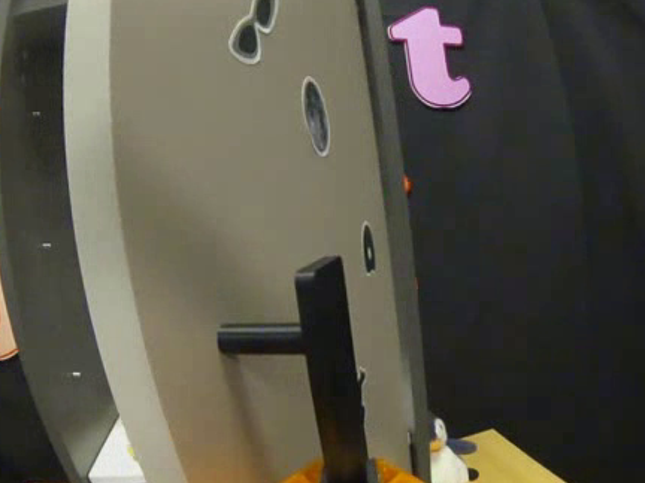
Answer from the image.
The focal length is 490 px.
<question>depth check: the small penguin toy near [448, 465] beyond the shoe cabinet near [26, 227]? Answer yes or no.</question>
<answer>Yes</answer>
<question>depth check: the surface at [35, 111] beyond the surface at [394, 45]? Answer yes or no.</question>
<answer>No</answer>
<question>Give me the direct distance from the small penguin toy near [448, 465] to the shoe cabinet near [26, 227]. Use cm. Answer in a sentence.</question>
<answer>I get 71.8 cm.</answer>
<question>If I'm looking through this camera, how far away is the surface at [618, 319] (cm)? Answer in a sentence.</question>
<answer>I'd estimate 103.0 cm.</answer>
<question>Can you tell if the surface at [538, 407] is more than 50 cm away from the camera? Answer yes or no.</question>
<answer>Yes</answer>
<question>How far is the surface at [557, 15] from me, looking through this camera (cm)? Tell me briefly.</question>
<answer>Roughly 104.9 cm.</answer>
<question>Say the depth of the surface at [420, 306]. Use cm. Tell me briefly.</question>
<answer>103.0 cm.</answer>
